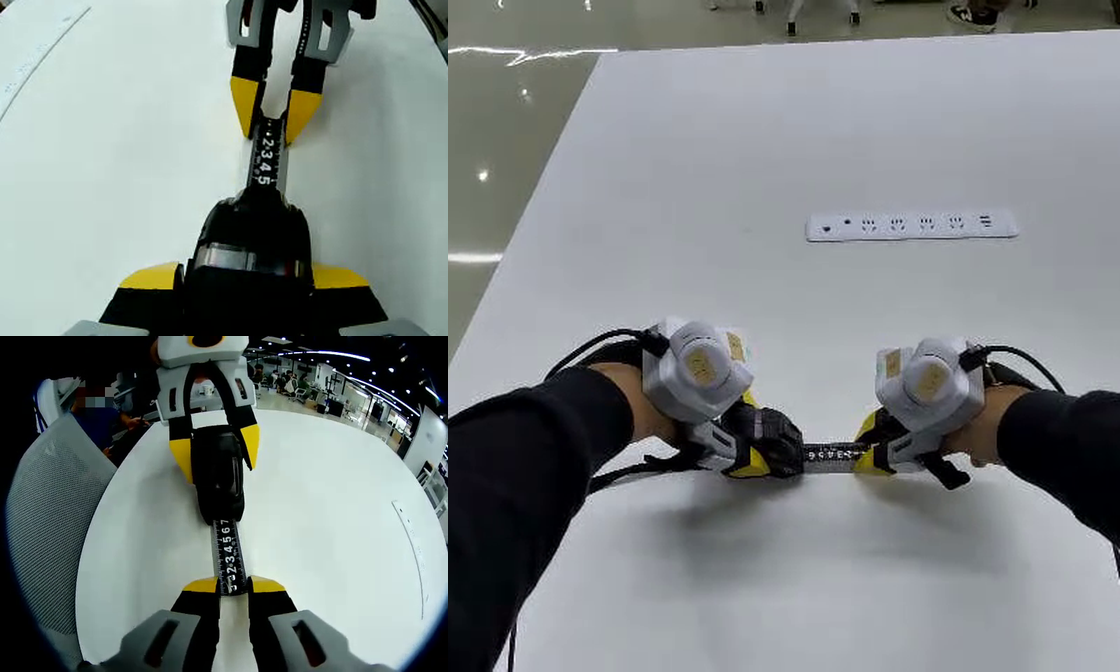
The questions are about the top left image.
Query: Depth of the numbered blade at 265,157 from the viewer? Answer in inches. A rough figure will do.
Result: Its depth is about 7 inches.
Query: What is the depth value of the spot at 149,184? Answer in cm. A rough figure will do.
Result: Close to 19 centimetres.
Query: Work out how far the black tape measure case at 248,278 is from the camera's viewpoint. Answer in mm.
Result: 80 millimetres.
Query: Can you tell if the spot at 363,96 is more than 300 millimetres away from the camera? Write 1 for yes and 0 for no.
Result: 0
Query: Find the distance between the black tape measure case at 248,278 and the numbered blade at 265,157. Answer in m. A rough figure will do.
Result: That's roughly 0.12 metres.
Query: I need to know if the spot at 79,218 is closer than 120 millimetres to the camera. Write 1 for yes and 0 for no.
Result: 0
